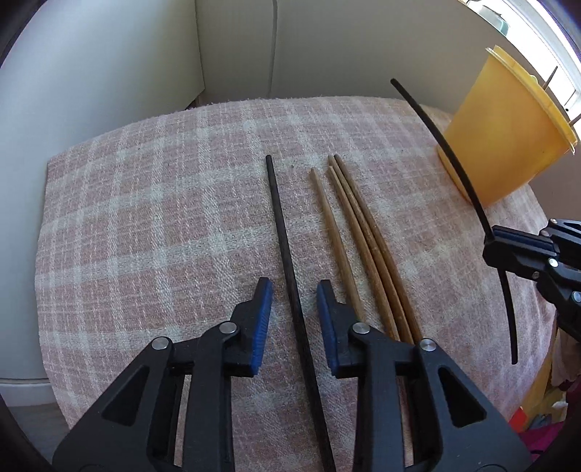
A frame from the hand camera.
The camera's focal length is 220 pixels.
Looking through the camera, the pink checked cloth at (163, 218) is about 12 centimetres away.
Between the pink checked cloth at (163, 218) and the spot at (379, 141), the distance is 18 centimetres.
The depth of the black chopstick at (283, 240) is 12 centimetres.
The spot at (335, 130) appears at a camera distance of 17 centimetres.
